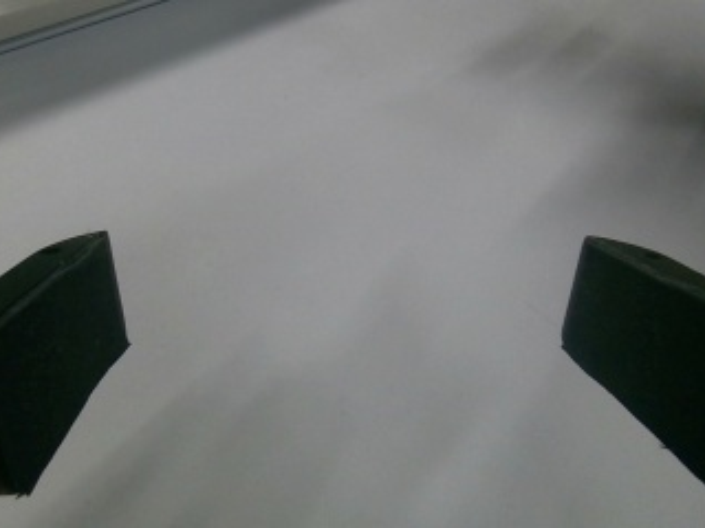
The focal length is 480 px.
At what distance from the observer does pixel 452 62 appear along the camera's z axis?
0.25 meters

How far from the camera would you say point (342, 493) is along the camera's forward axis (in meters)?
0.12

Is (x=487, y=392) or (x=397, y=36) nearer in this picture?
(x=487, y=392)

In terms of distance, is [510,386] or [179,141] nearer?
[510,386]

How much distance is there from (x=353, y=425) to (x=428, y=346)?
0.118ft

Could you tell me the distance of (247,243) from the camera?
160mm

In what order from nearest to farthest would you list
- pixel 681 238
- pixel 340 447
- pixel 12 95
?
pixel 340 447
pixel 12 95
pixel 681 238

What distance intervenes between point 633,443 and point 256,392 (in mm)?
112

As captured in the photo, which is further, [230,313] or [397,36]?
[397,36]

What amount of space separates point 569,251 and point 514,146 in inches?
2.30

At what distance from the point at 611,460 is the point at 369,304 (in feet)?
0.27

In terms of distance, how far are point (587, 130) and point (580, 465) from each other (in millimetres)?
165

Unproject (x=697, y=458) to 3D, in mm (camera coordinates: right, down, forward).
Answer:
(50, 29, 74)

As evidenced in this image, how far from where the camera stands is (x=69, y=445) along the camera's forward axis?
4.46 inches

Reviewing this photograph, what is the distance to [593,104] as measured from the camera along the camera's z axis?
0.839 feet

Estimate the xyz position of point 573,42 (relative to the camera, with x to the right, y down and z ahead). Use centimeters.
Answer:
(12.9, -13.0, 29.1)

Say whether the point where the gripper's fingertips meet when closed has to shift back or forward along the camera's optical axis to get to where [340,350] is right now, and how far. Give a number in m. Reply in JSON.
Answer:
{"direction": "forward", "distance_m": 0.033}

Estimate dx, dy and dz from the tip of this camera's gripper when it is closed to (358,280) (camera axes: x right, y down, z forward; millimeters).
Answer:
(2, 3, 49)

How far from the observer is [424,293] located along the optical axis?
164 millimetres

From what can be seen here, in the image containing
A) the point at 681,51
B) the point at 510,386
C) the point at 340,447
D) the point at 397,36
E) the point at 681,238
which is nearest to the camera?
the point at 340,447

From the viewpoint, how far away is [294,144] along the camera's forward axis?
0.19 meters

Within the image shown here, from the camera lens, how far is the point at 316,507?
118 mm

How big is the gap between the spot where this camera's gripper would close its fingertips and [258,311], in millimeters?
47

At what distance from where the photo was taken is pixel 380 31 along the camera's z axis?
0.26 meters

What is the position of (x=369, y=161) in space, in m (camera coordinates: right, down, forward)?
(0.006, -0.042, 0.196)

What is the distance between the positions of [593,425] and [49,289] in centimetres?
14.9

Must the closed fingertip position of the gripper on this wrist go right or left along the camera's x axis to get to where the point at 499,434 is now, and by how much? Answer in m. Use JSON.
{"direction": "right", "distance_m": 0.042}
